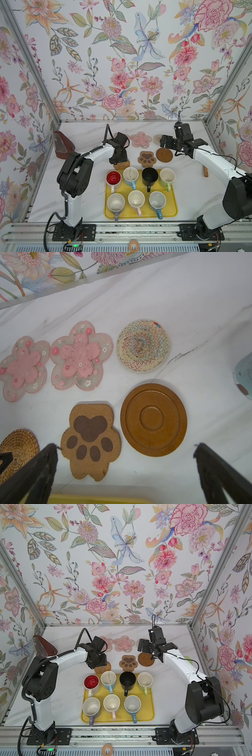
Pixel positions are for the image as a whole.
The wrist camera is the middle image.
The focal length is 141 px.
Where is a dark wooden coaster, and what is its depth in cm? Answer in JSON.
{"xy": [153, 420], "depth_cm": 23.7}
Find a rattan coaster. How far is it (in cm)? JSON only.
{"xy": [17, 448], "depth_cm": 29.0}
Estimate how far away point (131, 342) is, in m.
0.282
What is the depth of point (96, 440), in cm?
25.2
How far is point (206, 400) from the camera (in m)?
0.230
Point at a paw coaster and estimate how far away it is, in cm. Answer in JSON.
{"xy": [91, 440], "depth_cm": 25.5}
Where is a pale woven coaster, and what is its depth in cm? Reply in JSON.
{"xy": [143, 346], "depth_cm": 27.4}
